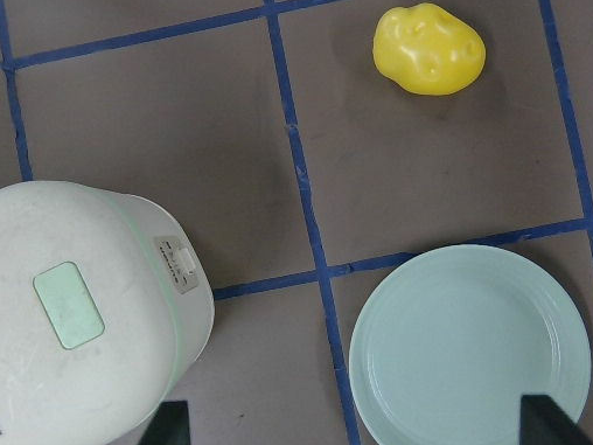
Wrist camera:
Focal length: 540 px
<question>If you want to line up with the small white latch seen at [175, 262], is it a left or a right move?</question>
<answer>left</answer>
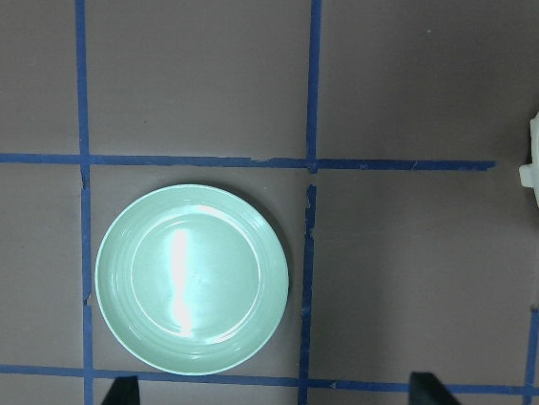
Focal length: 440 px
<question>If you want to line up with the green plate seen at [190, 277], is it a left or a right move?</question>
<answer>left</answer>
